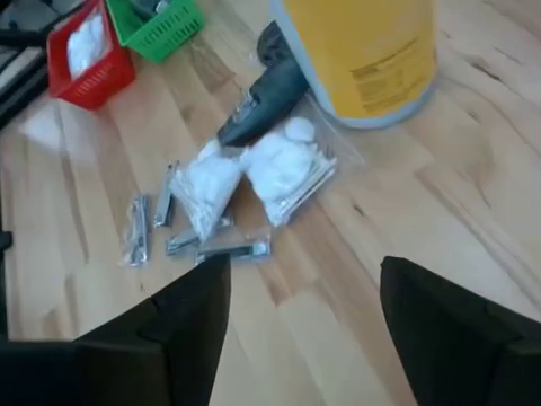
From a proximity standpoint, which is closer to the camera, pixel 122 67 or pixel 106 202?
pixel 106 202

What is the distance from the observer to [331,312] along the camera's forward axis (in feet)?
0.94

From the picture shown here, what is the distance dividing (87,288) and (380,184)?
1.101ft

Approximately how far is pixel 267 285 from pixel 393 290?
0.23 metres

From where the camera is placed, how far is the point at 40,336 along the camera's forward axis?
16.31 inches

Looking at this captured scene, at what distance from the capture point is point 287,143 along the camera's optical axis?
1.089 ft

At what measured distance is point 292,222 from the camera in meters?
0.33

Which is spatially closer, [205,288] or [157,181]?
[205,288]

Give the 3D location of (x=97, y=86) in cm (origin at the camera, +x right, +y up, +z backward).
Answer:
(-24.0, 16.2, -50.6)

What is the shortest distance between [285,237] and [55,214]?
1.116 feet

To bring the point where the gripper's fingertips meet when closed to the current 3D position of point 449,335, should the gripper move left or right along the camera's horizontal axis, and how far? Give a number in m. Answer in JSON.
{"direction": "right", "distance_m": 0.024}

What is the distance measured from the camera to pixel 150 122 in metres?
0.47

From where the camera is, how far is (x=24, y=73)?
64.3 centimetres

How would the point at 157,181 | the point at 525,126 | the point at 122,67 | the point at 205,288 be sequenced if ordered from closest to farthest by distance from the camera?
1. the point at 205,288
2. the point at 525,126
3. the point at 157,181
4. the point at 122,67

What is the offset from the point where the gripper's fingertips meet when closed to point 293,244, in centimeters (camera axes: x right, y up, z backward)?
(0.9, -1.7, -21.3)

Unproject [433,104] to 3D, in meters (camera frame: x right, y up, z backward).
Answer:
(0.141, 0.085, -0.314)

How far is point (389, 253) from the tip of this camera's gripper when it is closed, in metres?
0.19

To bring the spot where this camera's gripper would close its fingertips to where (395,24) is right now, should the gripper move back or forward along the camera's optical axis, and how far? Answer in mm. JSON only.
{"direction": "forward", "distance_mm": 124}

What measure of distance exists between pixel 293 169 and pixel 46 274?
0.34m

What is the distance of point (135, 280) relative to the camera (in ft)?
1.26

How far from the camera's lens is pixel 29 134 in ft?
1.96

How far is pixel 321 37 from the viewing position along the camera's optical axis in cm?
23.8

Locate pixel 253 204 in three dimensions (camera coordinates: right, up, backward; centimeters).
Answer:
(-1.7, -0.2, -35.6)

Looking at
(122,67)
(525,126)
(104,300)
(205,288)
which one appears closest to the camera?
(205,288)

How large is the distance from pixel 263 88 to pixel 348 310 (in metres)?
0.22

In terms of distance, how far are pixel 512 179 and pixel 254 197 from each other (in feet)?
0.70
